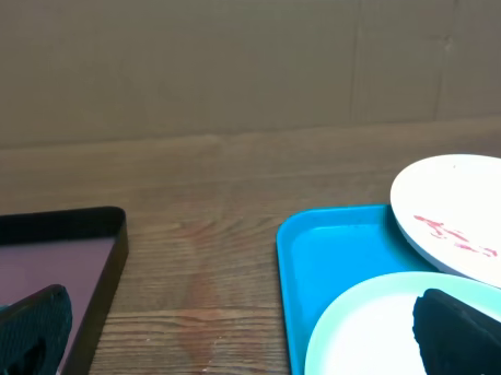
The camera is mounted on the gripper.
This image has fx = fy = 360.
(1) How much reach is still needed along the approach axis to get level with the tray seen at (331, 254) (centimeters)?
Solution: roughly 20.2 cm
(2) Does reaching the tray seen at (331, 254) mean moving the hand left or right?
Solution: right
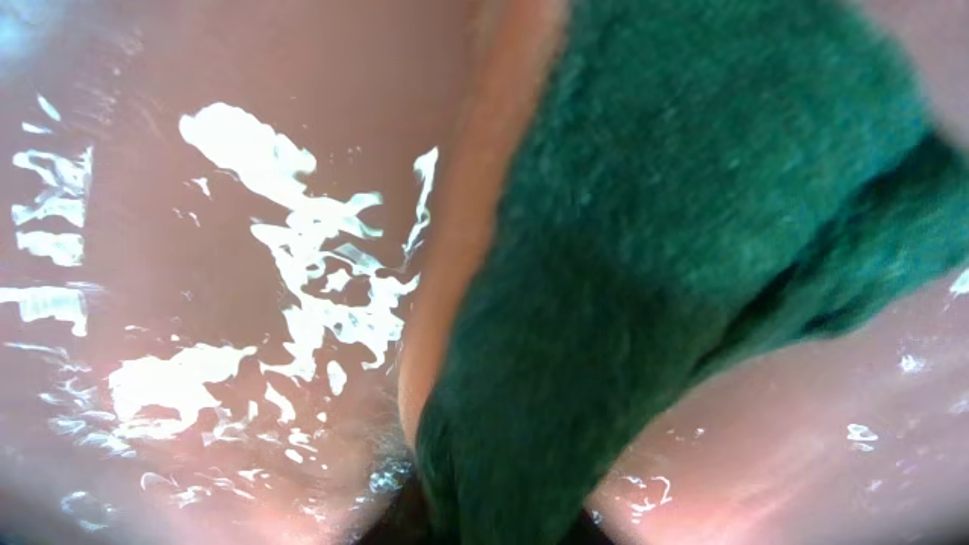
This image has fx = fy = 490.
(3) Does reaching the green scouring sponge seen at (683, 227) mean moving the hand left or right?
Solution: right
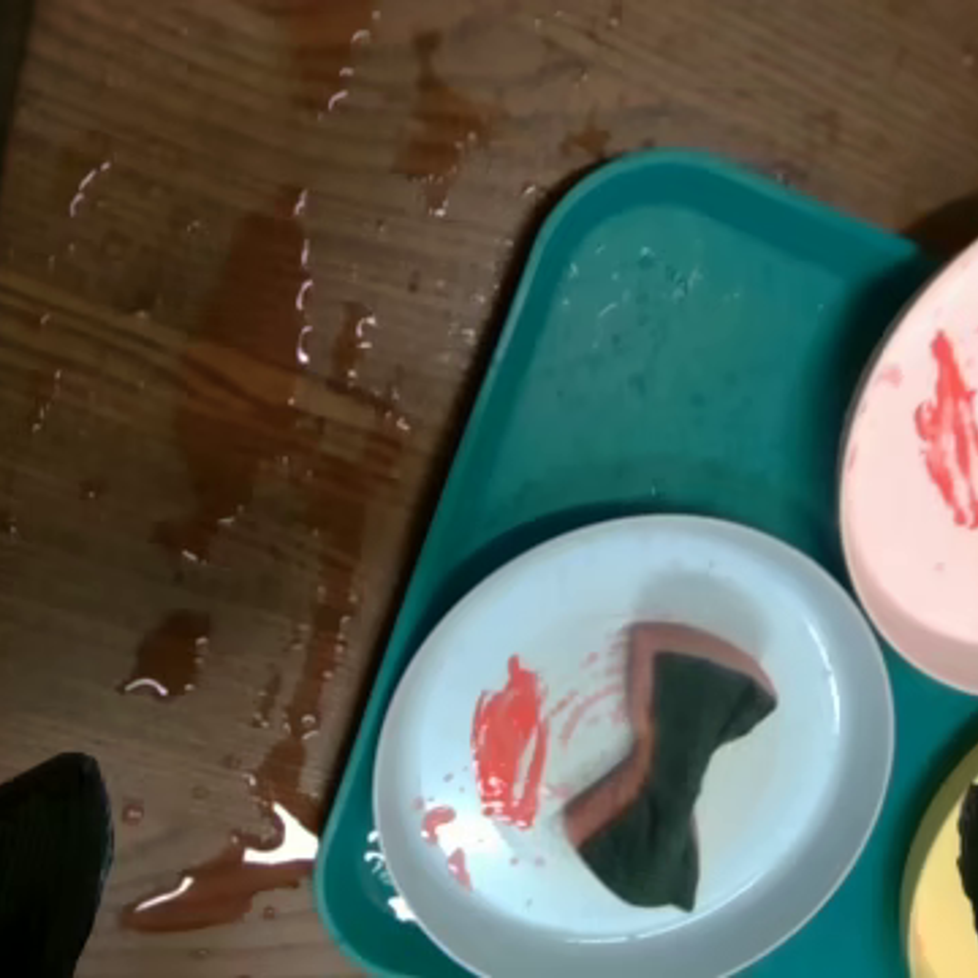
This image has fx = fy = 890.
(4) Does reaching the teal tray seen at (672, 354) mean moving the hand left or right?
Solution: right
